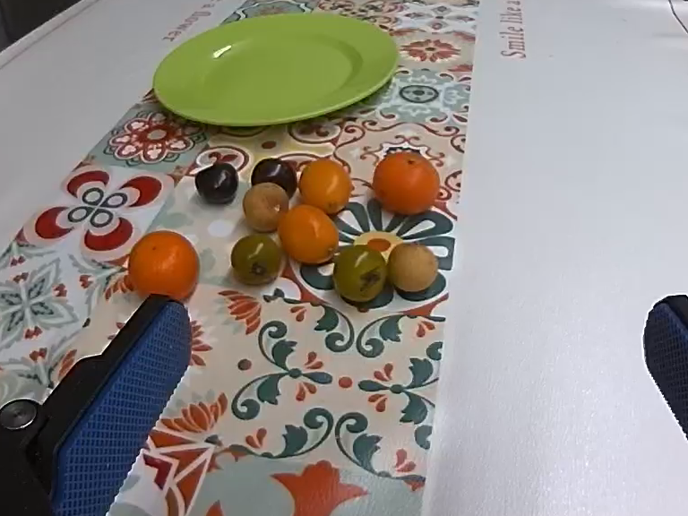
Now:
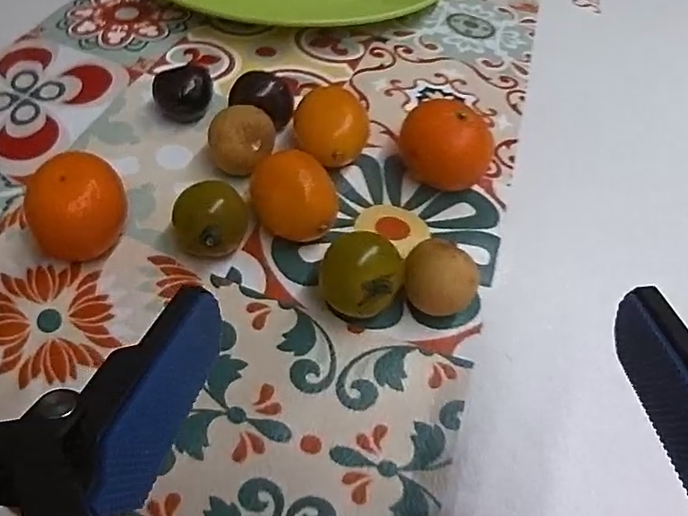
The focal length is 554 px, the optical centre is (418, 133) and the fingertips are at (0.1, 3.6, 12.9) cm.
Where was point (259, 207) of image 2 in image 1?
[287, 247]
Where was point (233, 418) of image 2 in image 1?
[293, 375]
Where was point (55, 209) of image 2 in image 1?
[152, 268]
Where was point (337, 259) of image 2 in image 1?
[341, 266]
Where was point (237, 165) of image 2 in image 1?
[267, 224]
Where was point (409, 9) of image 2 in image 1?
[368, 91]
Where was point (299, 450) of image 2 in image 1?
[338, 387]
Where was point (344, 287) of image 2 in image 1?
[349, 282]
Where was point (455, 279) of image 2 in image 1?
[419, 264]
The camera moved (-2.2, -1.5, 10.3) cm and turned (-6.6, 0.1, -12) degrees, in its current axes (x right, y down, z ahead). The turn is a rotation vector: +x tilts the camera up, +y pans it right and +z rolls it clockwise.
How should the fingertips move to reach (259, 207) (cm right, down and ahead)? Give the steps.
In image 1: (287, 247)
Lens distortion: small
Without the rotation = (287, 247) rotated by (6.6, -0.1, 12) degrees = (274, 153)
Disparity in y = 153 - 207 = -54 px
Pixels from centre = 153 - 133 = 20 px
Depth = (focal length * move down - pixels from centre * move ahead) / disparity = (554 * (-1.5) - 20 * 10.3) / (-54) = (-831 - 206) / (-54) = -1037 / (-54) = 19.2 cm
Right of the camera: about -5.8 cm
Down from the camera: about 2.7 cm
From the fingertips = (right, down, depth) - fingertips = (-5.8, 2.7, 19.2) - (0.1, 3.6, 12.9) = (-5.9, -0.9, 6.3) cm
Between the fingers? no
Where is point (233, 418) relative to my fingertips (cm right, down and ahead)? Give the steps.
In image 1: (293, 375)
Lens distortion: too large to triangulate
Estimated depth: about 14.6 cm
Right of the camera: about -5.7 cm
Down from the camera: about 8.7 cm
From the fingertips = (right, down, depth) - fingertips = (-5.7, 8.7, 14.6) - (0.1, 3.6, 12.9) = (-5.8, 5.1, 1.7) cm
Between the fingers? no
